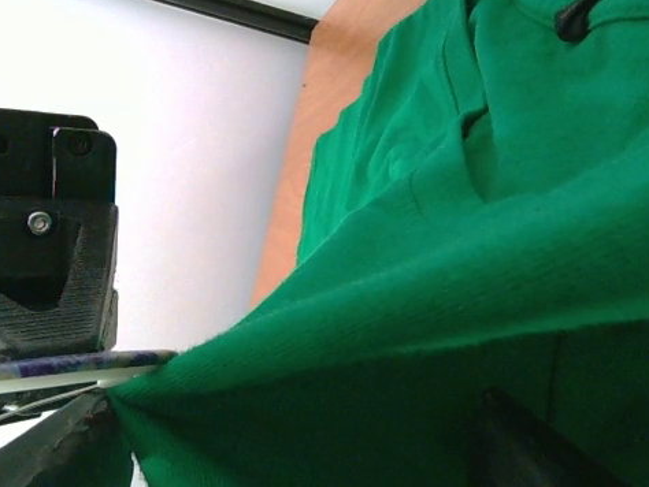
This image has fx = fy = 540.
Tell me how far into the scene the clothing located at 431,308 sits, measured from the camera. Roughly is fine.
=> ~3 in
Let me know whether the spot at pixel 505,10 is farther from the camera than 5 in.
=> Yep
which one closer to camera, the dark collar label located at 578,11 or the spot at pixel 588,430?
=> The spot at pixel 588,430
Distance of the clothing located at 431,308 relative to the spot at pixel 505,10? Roughly is fine.
=> ~6 in
Give me the direct distance from the dark collar label located at 578,11 to the spot at pixel 381,468. Roughly is fine.
=> ~5 in
From the camera, how far is the spot at pixel 3,132? Roughly is fine.
=> ~6 in
Which is closer to where the photo was taken from, the spot at pixel 123,237 or the spot at pixel 381,468?
=> The spot at pixel 381,468
